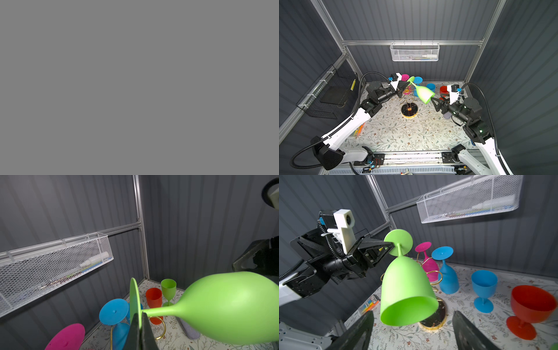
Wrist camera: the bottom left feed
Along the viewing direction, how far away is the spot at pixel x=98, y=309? Roughly 23.5in
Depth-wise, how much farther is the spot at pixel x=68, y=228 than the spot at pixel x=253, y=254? Roughly 9.2in
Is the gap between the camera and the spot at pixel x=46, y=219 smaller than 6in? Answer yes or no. No
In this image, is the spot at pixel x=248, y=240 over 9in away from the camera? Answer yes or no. Yes
